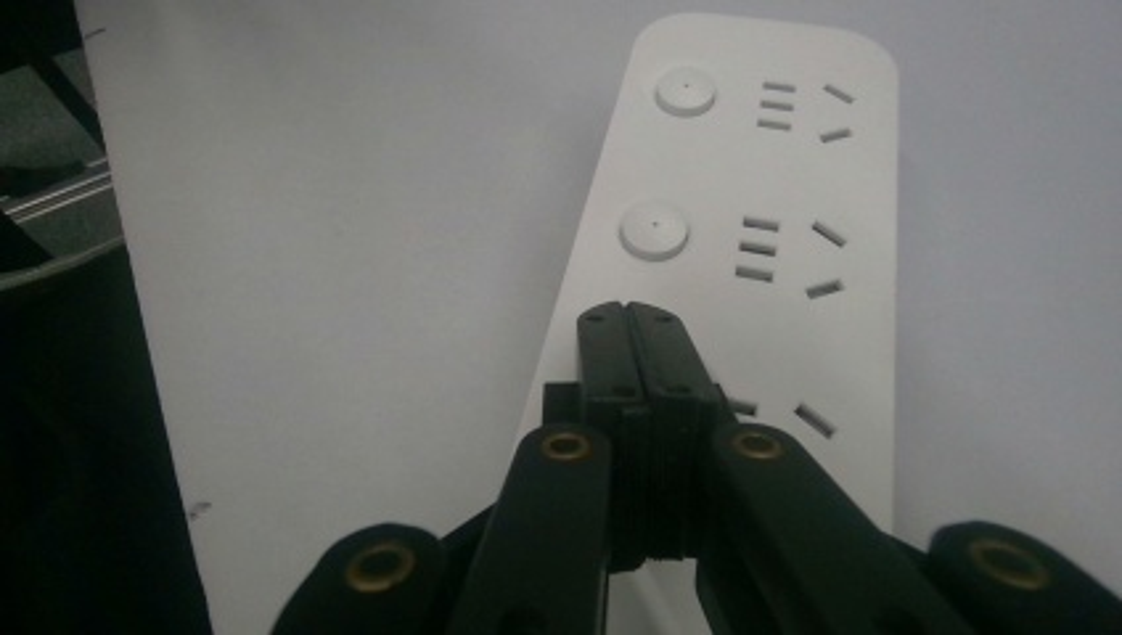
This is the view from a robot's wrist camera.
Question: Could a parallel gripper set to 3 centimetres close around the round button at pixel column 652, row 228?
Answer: Yes.

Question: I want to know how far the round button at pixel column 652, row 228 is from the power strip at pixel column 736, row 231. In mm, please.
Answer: Approximately 19 millimetres.

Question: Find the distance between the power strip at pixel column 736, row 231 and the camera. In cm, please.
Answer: Approximately 12.5 centimetres.

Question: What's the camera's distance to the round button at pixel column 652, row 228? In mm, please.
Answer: Approximately 124 millimetres.

